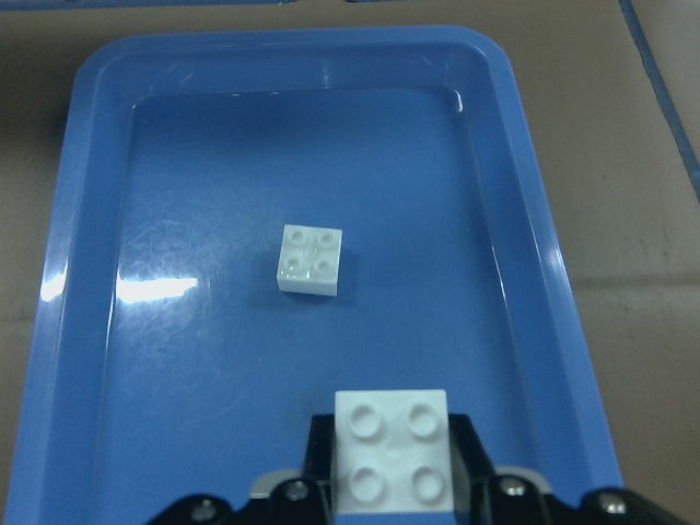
Between the spot at pixel [621, 151] and the spot at pixel [603, 426], the one that comes first in depth is the spot at pixel [603, 426].
The distance of the spot at pixel [373, 424] from the spot at pixel [283, 144] is about 221 millimeters.
Compared with the spot at pixel [373, 424], the spot at pixel [324, 370] is farther from the lens by 123 millimeters.
